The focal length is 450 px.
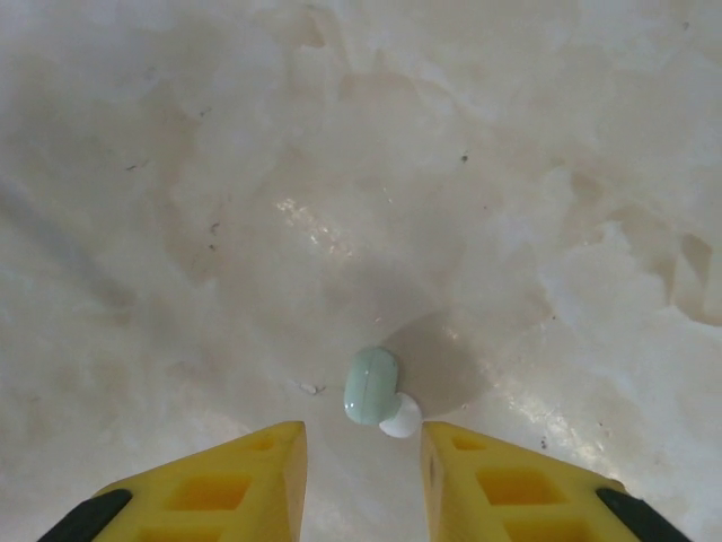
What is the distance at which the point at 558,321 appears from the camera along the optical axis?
130 mm

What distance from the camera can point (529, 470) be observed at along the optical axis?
7.0 centimetres

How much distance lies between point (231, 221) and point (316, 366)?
52 mm

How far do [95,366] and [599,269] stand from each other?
0.524 ft

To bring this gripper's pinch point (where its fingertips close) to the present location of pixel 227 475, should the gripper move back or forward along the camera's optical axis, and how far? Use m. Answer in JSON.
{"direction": "back", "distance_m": 0.023}

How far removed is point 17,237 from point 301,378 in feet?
0.34

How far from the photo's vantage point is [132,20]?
142 millimetres

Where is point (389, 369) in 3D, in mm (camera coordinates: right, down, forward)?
(8, 27, 127)

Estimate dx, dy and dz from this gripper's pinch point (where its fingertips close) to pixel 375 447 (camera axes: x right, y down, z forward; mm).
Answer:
(4, 17, 41)

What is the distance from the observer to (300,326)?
137 millimetres

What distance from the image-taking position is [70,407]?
143 mm

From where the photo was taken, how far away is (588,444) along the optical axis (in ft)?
0.42

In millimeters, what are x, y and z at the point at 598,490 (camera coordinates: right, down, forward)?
(34, 31, 63)

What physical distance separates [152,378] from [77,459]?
0.122ft

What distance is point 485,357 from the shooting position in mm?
132

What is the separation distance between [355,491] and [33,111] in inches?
6.33

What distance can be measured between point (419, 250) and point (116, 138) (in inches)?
4.07

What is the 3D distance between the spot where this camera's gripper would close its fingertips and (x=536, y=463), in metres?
0.04

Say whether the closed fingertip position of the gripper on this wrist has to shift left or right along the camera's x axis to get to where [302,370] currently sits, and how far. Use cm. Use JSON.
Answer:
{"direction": "left", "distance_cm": 1.9}

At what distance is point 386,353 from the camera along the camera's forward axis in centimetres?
13.0

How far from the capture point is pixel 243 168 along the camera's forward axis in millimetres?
139

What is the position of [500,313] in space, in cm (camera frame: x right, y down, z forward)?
(4.1, 1.1, 13.2)
